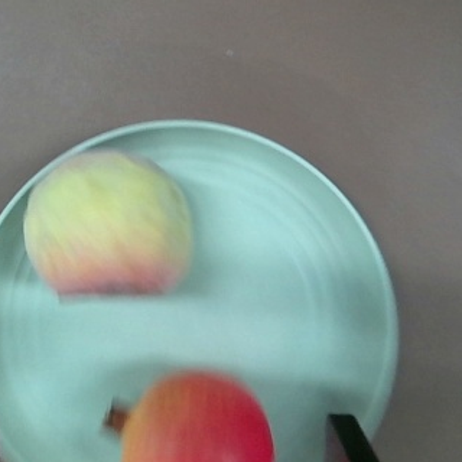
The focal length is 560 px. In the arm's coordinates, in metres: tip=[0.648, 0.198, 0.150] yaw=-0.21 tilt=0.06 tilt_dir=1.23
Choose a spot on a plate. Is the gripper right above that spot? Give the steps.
Plate: at (315, 276)
Going straight down, the gripper lands at: (179, 312)
Gap right in the picture: about 0.077 m
Gap up in the picture: about 0.021 m
Picture right, in the arm's axes = (cos(yaw), sin(yaw)) = (cos(-0.21), sin(-0.21)) = (0.978, -0.208)
Picture up, in the arm's axes = (-sin(yaw), cos(yaw)) = (0.208, 0.978)
Move = gap right * picture right + gap up * picture up = 0.077 * (0.978, -0.208) + 0.021 * (0.208, 0.978) = (0.080, 0.005) m
Target = tip + move = (0.648, 0.198) + (0.080, 0.005) = (0.728, 0.203) m
Distance to move = sqrt(0.080^2 + 0.005^2) = 0.080 m
Lined up (within 0.02 m)? 0.080 >= 0.02, so no
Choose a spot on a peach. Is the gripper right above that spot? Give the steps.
Peach: at (107, 225)
Going straight down, the gripper lands at: (179, 312)
Gap right in the picture: about -0.028 m
Gap up in the picture: about 0.054 m
Picture right, in the arm's axes = (cos(yaw), sin(yaw)) = (cos(-0.21), sin(-0.21)) = (0.978, -0.208)
Picture up, in the arm's axes = (-sin(yaw), cos(yaw)) = (0.208, 0.978)
Move = gap right * picture right + gap up * picture up = -0.028 * (0.978, -0.208) + 0.054 * (0.208, 0.978) = (-0.016, 0.059) m
Target = tip + move = (0.648, 0.198) + (-0.016, 0.059) = (0.632, 0.257) m
Distance to move = sqrt((-0.016)^2 + 0.059^2) = 0.061 m
Lined up (within 0.02 m)? 0.061 >= 0.02, so no
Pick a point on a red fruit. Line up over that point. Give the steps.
Red fruit: at (197, 446)
Going straight down, the gripper lands at: (179, 312)
Gap right in the picture: about 0.010 m
Gap up in the picture: about -0.045 m
Picture right, in the arm's axes = (cos(yaw), sin(yaw)) = (cos(-0.21), sin(-0.21)) = (0.978, -0.208)
Picture up, in the arm's axes = (-sin(yaw), cos(yaw)) = (0.208, 0.978)
Move = gap right * picture right + gap up * picture up = 0.010 * (0.978, -0.208) + (-0.045) * (0.208, 0.978) = (0.000, -0.046) m
Target = tip + move = (0.648, 0.198) + (0.000, -0.046) = (0.648, 0.152) m
Distance to move = sqrt(0.000^2 + (-0.046)^2) = 0.046 m
Lined up already (within 0.02 m)? 0.046 >= 0.02, so no
